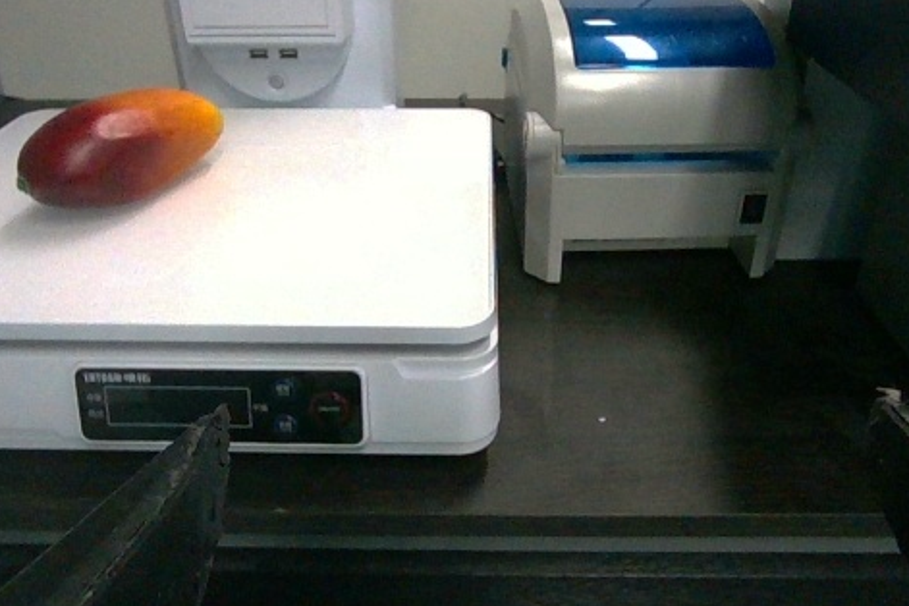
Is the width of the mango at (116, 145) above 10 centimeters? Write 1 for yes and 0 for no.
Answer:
0
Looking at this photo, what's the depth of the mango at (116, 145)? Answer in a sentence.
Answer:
The range from the camera to the mango at (116, 145) is 16.3 inches.
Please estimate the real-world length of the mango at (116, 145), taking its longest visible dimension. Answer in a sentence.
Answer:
The longest side of the mango at (116, 145) is approximately 4.4 inches.
